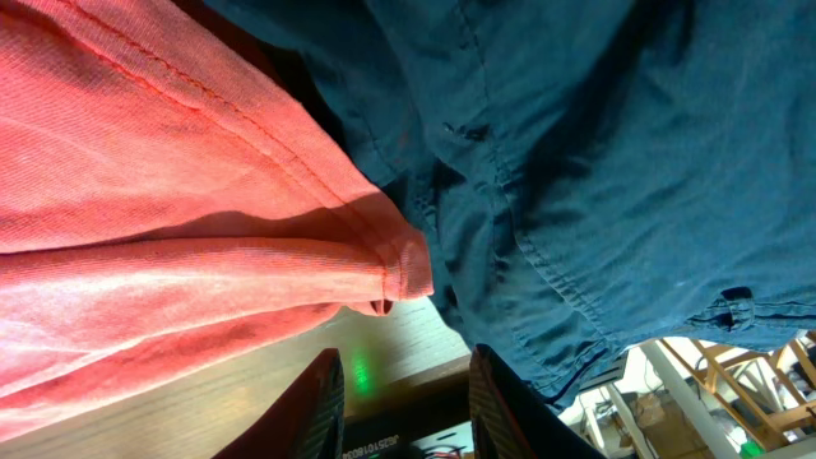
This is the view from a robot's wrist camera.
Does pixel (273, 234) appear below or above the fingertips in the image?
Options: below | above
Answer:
above
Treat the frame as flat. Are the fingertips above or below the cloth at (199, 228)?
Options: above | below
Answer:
below
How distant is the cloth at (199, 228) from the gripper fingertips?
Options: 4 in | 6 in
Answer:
4 in
